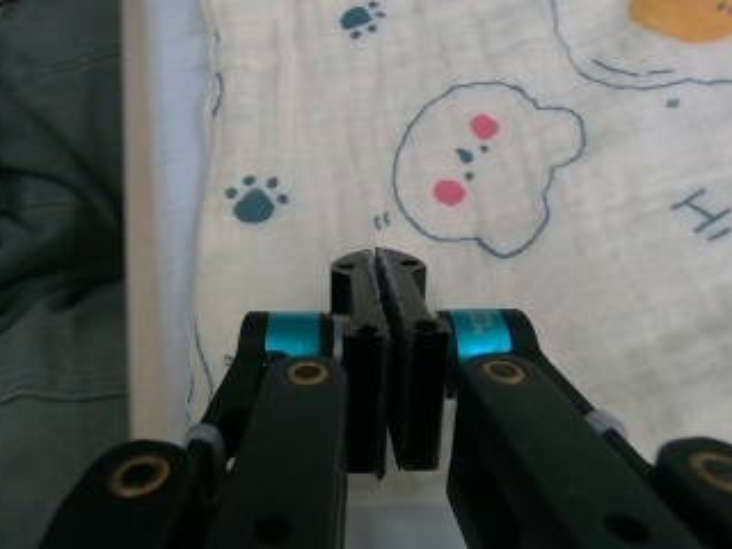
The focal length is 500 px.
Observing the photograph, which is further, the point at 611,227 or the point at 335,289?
the point at 611,227

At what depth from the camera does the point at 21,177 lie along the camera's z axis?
0.857ft

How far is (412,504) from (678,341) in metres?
0.070

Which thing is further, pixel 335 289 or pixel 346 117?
pixel 346 117

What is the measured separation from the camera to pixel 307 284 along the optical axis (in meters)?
0.111

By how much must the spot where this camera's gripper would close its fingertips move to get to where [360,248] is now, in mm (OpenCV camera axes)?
(0, -13, 13)

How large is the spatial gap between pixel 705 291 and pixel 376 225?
0.077 metres

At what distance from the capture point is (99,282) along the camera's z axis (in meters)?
0.259

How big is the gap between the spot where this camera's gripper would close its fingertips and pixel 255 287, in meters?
0.030

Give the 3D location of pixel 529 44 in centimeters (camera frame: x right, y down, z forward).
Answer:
(5.0, -7.1, 15.9)

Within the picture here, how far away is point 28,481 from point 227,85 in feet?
0.527

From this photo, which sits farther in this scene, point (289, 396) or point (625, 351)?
point (625, 351)

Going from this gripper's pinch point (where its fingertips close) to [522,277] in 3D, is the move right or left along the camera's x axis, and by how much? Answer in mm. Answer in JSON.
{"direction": "right", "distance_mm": 38}

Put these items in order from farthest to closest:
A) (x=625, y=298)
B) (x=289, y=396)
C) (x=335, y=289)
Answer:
(x=625, y=298), (x=335, y=289), (x=289, y=396)

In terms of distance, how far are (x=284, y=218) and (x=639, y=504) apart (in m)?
0.105

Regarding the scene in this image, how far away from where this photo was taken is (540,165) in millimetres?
137

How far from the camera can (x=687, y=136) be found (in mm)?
139

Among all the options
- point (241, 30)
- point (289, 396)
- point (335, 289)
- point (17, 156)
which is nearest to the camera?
point (289, 396)

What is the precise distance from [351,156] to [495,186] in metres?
0.041

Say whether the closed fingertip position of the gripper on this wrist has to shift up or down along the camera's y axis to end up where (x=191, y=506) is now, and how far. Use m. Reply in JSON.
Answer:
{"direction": "down", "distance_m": 0.018}

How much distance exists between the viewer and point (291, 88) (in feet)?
0.517

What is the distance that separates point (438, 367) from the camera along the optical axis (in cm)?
7.8

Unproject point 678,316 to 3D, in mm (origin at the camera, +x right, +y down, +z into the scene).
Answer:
(69, 9, 116)

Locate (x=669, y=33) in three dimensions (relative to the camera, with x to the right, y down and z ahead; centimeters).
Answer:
(9.0, -7.2, 15.7)

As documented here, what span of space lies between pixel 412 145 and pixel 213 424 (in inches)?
3.98

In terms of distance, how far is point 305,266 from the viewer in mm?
126

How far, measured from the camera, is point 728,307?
0.382ft
